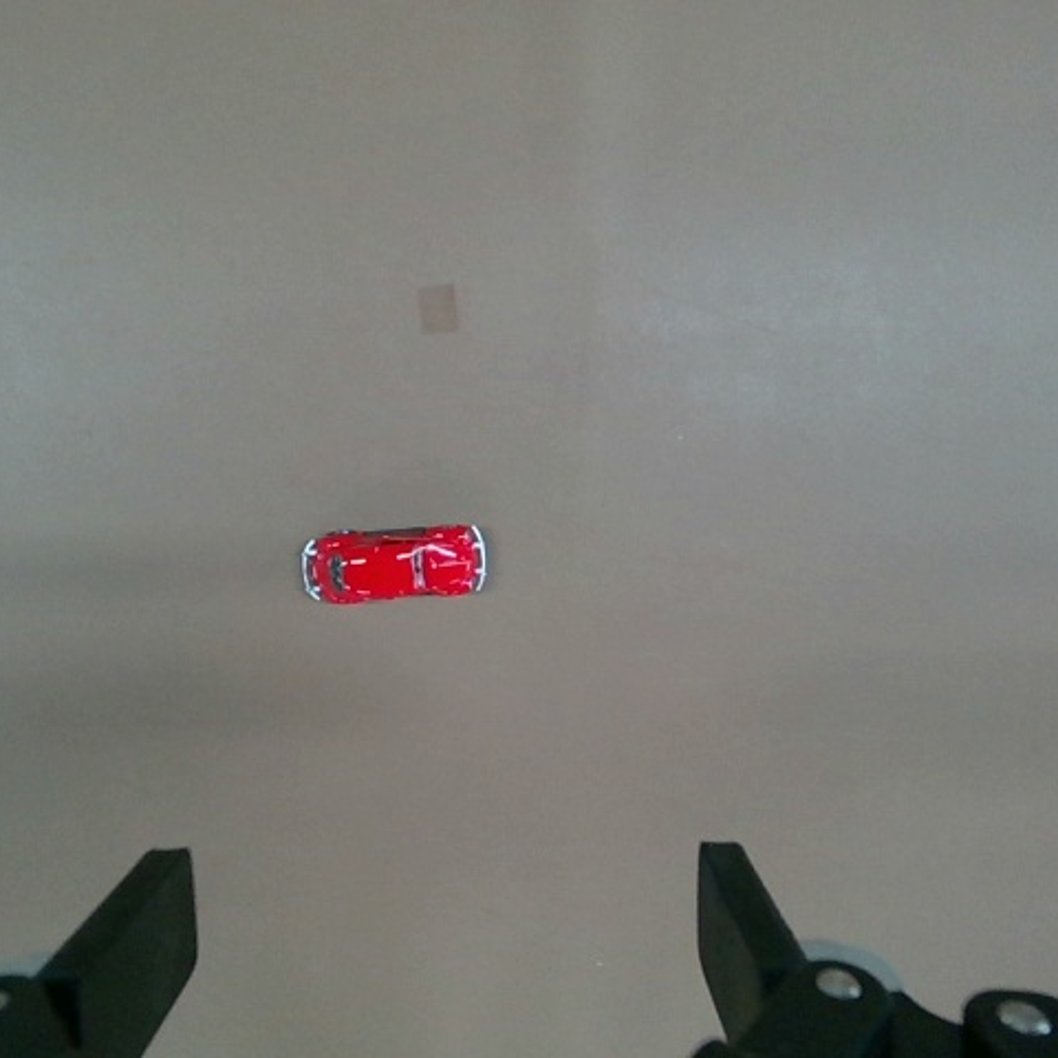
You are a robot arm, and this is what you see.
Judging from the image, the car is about 11.8 cm long.
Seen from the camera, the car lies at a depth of 53.8 cm.
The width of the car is 4.3 cm.
